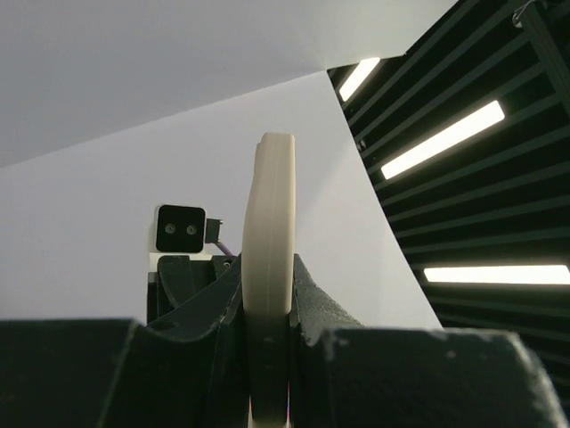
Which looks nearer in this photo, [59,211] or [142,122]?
[59,211]

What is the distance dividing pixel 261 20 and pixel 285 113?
309mm

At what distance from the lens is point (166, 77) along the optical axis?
0.68 m

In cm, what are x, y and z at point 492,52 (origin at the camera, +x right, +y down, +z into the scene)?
(102.2, -80.7, 168.5)

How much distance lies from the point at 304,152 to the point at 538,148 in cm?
136.2

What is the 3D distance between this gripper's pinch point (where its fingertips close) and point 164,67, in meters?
0.62

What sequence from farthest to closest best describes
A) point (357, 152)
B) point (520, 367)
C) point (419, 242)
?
point (419, 242), point (357, 152), point (520, 367)

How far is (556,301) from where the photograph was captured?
1.85 metres

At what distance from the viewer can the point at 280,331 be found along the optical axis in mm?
91

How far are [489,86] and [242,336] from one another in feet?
6.96

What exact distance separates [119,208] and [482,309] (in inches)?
95.93

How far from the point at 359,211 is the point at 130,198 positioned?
1.896ft

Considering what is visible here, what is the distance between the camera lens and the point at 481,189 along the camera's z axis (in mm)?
2047

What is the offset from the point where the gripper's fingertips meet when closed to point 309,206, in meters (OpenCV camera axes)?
(0.073, -0.047, 0.763)

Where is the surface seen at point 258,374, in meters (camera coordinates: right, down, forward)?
(-0.007, 0.043, 0.096)

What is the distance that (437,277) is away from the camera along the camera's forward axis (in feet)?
8.72

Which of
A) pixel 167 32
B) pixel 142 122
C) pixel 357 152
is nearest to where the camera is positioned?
pixel 167 32

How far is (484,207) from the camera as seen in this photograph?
2106 millimetres

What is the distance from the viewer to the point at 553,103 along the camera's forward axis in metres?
1.50

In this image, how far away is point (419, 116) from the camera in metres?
2.29

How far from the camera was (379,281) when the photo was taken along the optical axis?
3.043 ft

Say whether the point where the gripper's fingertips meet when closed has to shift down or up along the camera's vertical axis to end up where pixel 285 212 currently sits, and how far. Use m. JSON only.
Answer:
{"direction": "up", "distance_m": 0.019}

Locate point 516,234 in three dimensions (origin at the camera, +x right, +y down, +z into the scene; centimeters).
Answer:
(129.9, 8.9, 193.2)

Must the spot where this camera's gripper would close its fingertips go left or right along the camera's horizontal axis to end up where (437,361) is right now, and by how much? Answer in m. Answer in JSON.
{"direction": "right", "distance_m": 0.019}

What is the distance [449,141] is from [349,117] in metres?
1.13

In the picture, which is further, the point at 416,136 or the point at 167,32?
the point at 416,136

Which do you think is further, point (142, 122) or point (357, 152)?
point (357, 152)
